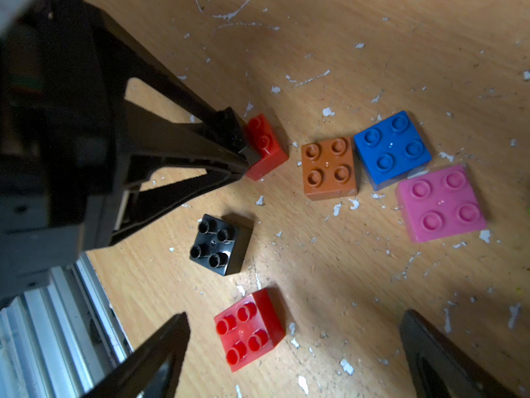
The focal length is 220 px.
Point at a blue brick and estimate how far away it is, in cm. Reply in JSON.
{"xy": [392, 151], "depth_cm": 12.6}
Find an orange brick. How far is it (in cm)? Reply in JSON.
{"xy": [328, 156], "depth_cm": 13.7}
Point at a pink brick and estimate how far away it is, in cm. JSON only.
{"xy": [436, 196], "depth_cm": 11.5}
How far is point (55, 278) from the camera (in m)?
0.225
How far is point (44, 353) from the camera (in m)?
0.204
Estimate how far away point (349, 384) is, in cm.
12.7
